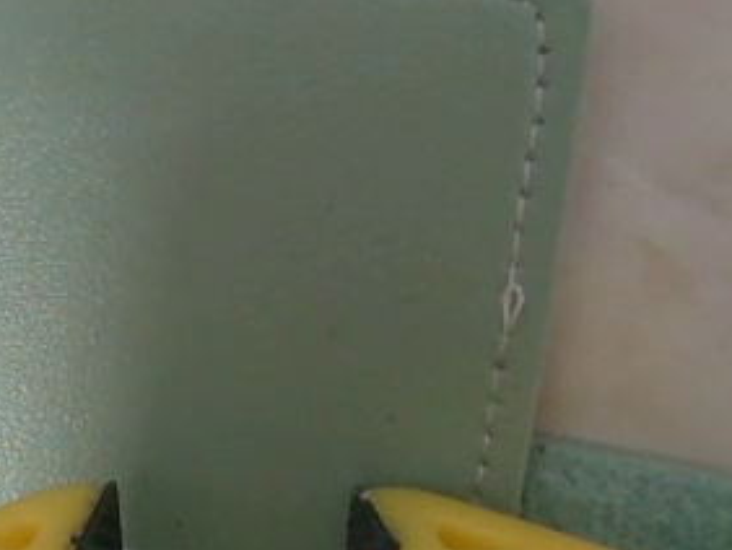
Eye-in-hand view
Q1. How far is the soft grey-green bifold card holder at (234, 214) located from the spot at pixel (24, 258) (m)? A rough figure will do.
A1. Looks like 0.02 m.

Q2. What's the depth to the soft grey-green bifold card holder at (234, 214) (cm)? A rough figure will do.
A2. The soft grey-green bifold card holder at (234, 214) sits about 9 cm away.

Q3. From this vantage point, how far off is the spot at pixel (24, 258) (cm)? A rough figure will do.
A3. 9 cm from the camera.

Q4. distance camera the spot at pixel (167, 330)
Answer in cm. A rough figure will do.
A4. Somewhere near 9 cm.

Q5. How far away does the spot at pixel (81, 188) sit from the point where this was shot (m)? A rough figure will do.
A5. Roughly 0.09 m.

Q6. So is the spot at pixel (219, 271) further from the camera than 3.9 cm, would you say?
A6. yes

